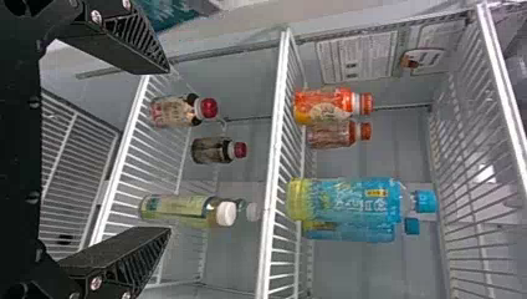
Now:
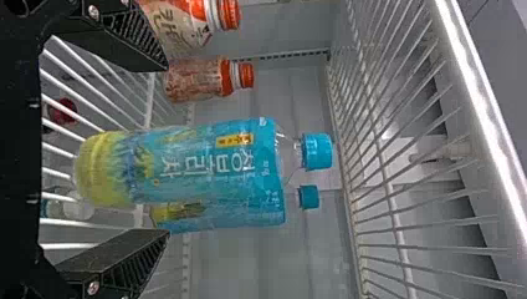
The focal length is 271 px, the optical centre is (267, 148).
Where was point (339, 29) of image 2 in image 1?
[442, 95]
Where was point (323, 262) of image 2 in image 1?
[417, 277]
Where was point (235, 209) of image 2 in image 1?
[359, 229]
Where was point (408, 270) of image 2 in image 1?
[491, 290]
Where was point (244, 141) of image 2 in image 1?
[381, 194]
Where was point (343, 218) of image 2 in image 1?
[436, 243]
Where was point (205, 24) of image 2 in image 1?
[351, 113]
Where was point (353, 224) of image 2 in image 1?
[446, 251]
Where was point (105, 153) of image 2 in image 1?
[303, 193]
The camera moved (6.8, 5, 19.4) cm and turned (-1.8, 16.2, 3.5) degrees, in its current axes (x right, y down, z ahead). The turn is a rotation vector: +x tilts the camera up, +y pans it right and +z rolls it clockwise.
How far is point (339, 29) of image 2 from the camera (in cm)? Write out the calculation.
Same point in image 1: (442, 95)
Lens distortion: small
Corrected for the turn = (442, 95) rotated by (1.8, -16.2, -3.5) degrees = (346, 86)
Shift in y = 86 - 29 = 57 px
Pixels from centre = 86 - 148 = -62 px
Depth = (focal length * move down - pixels from centre * move ahead) / shift = (271 * 5 - (-62) * 19.4) / 57 = (1355 - (-1202.8)) / 57 = 2557.8 / 57 = 44.9 cm
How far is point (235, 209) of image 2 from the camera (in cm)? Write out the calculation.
Same point in image 1: (359, 229)
Lens distortion: small
Corrected for the turn = (359, 229) rotated by (1.8, -16.2, -3.5) degrees = (283, 213)
Shift in x = 283 - 235 = 48 px
Pixels from centre = 283 - 267 = 16 px
Depth = (focal length * move right - pixels from centre * move ahead) / shift = (271 * 6.8 - 16 * 19.4) / 48 = (1842.8 - 310.4) / 48 = 1532.4 / 48 = 31.9 cm
